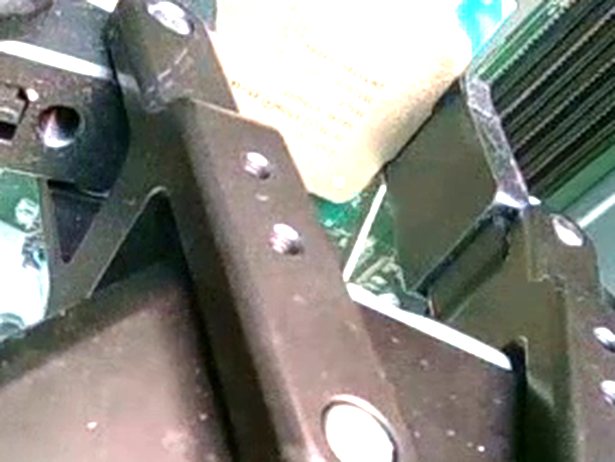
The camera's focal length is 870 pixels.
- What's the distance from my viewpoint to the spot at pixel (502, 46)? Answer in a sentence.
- It's about 0.224 meters away.
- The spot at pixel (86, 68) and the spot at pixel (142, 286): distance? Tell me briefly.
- About 0.036 meters.
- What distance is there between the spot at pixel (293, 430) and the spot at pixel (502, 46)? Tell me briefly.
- Around 0.182 meters.
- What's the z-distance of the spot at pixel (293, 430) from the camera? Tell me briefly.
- 0.059 meters, roughly.
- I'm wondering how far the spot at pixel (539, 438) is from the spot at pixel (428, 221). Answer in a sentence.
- That's roughly 0.056 meters.
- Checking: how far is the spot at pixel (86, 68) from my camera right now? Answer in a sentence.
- That's 0.098 meters.
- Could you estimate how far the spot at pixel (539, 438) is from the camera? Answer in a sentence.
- The depth is 0.080 meters.
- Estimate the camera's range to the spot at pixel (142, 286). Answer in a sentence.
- The camera is 0.073 meters from the spot at pixel (142, 286).
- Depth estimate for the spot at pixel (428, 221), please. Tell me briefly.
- Roughly 0.132 meters.
